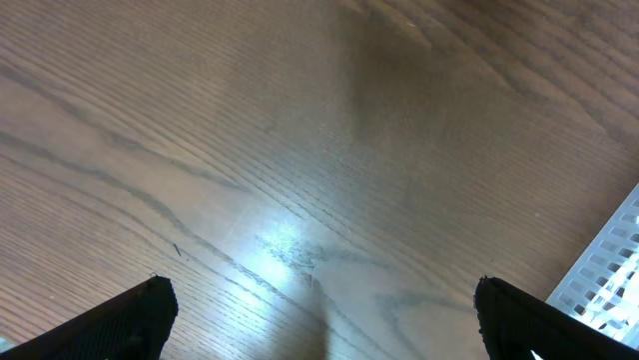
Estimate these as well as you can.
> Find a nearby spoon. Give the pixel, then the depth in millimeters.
no nearby spoon in view
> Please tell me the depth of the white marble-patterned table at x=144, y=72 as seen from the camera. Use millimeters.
not in view
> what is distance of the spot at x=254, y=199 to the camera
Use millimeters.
298
